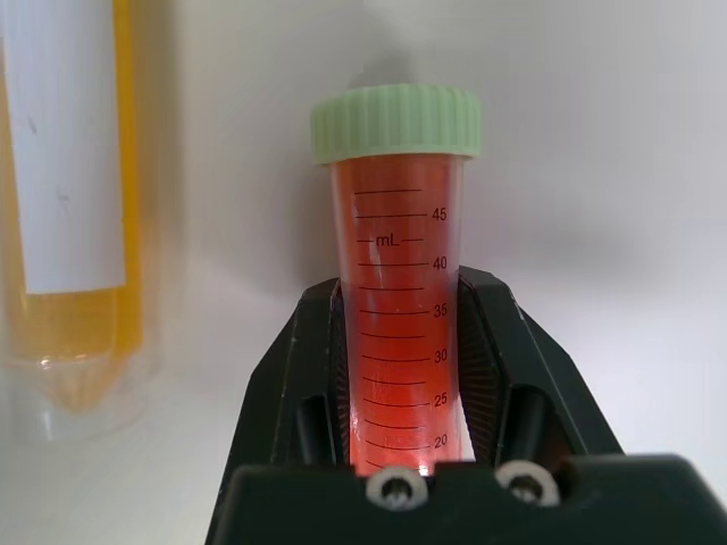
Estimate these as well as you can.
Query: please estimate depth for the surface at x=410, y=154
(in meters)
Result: 0.078 meters or so.
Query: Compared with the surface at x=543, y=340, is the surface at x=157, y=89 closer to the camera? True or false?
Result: false
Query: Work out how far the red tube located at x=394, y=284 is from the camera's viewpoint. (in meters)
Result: Somewhere near 0.083 meters.
